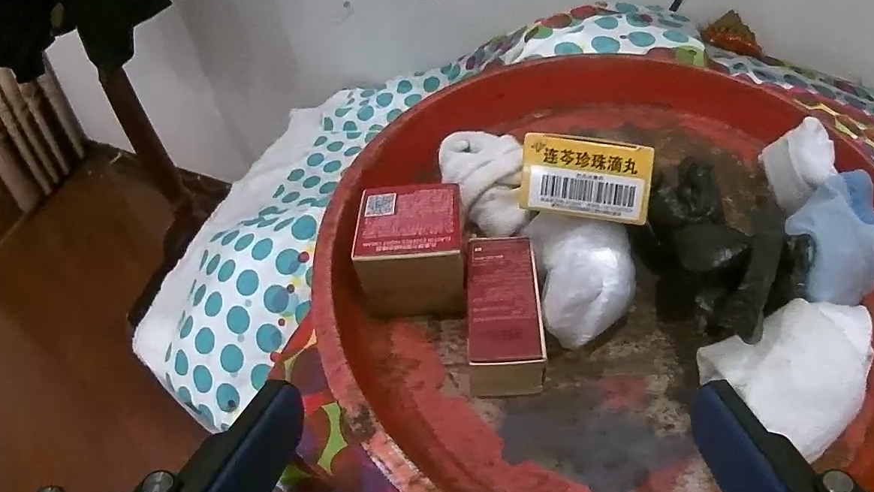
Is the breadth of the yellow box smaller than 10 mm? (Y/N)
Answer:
N
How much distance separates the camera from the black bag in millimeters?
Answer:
It's about 161 mm away.
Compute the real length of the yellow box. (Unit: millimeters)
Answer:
49 mm or so.
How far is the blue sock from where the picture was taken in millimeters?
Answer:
Depth: 164 mm.
